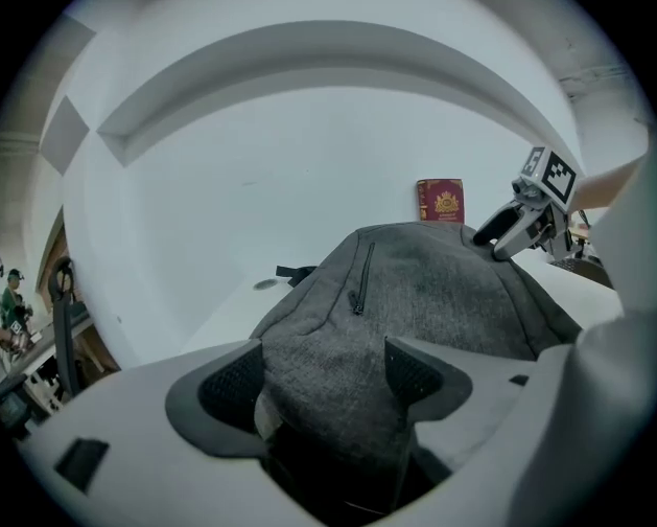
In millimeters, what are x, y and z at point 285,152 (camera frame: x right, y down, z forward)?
(-125, -326, 398)

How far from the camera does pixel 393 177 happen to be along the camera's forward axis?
17.65 inches

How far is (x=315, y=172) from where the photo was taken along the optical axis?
42.4 cm

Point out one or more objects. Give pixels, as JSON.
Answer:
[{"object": "short pocket zipper", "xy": [366, 276]}]

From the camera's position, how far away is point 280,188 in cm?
42.7

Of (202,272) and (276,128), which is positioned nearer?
(276,128)

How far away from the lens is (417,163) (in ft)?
1.444

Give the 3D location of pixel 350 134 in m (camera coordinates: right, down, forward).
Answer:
(0.067, -0.392, 0.400)

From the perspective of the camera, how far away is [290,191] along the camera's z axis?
43.2cm

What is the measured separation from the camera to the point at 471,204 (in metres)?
0.499

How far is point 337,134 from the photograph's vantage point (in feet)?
1.301

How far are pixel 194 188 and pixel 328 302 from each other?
0.551 m

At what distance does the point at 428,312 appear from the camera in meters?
0.148

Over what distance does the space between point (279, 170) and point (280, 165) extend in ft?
0.052

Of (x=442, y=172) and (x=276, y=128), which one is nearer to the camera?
(x=276, y=128)

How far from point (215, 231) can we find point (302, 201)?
293 mm

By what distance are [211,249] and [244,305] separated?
0.249 meters
